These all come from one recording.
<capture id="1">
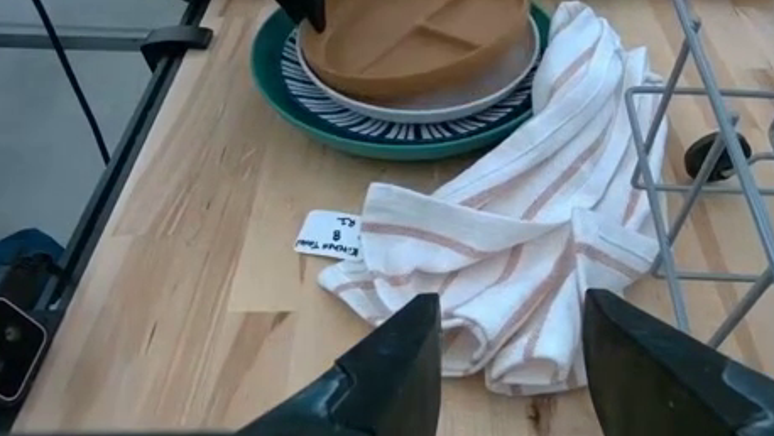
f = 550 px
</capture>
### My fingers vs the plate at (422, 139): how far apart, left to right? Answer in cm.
Around 3.6 cm left.

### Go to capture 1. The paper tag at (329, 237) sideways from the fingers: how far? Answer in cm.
About 9.7 cm left, I think.

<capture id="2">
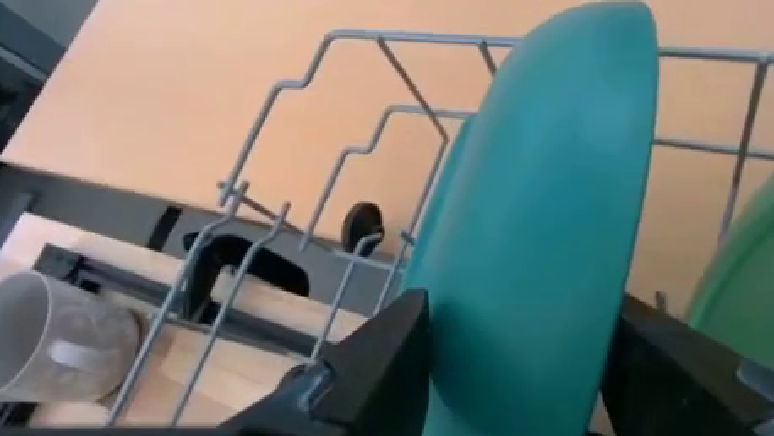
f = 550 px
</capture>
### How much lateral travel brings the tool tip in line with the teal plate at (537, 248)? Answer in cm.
Maybe 0.2 cm right.

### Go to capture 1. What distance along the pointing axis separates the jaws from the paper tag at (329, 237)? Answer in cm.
I'd say 24.3 cm.

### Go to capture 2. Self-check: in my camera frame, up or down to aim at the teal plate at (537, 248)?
Up in the wrist-cam view.

